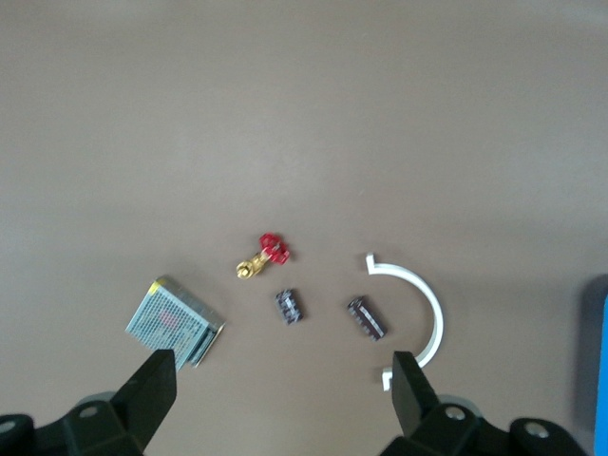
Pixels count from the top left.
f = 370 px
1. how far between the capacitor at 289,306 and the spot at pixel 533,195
About 14.5 inches.
